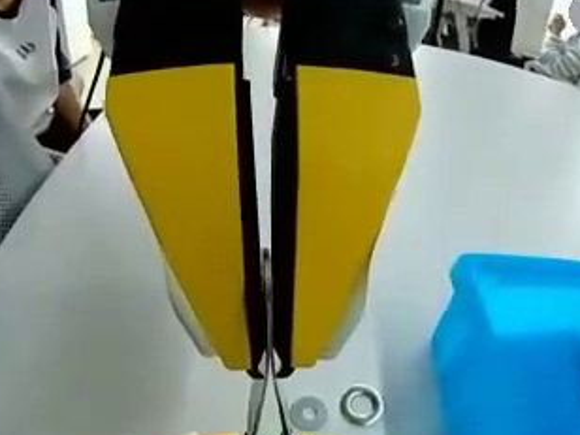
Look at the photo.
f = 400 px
From the viewpoint of this photo, the container at (516, 345) is 18.0 centimeters away.
Depth-wise, the spot at (91, 176) exceeds the spot at (123, 232) by 4.7 centimeters.
In camera coordinates, the spot at (198, 115) has a depth of 5.5 centimeters.
